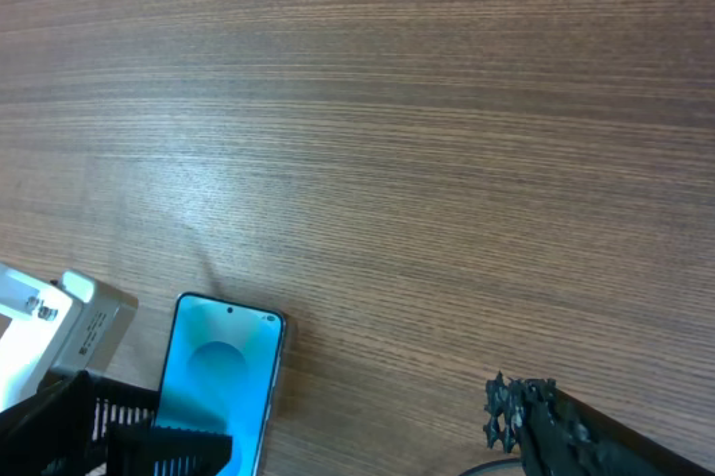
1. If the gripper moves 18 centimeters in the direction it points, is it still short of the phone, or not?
No.
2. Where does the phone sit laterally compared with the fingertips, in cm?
Left by 5.1 centimeters.
